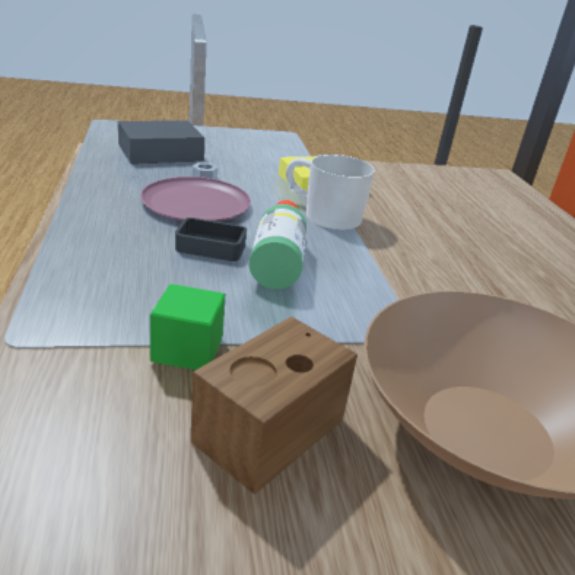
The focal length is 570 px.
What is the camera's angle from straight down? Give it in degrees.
59 deg

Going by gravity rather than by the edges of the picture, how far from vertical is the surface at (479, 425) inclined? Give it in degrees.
90 deg

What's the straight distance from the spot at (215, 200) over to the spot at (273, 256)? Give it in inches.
9in

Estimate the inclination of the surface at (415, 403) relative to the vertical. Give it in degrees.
51 deg

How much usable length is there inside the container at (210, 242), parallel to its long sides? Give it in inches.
3in

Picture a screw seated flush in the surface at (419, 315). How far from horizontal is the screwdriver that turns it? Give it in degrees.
38 deg

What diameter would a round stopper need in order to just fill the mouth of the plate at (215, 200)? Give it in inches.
5in

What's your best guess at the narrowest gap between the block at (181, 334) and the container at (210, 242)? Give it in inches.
6in

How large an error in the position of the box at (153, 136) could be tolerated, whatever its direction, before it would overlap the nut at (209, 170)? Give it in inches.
2in

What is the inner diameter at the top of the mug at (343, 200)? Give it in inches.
3in

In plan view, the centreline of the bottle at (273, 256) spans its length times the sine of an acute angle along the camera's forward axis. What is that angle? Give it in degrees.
86 deg

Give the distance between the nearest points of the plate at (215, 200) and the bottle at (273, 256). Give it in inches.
2in

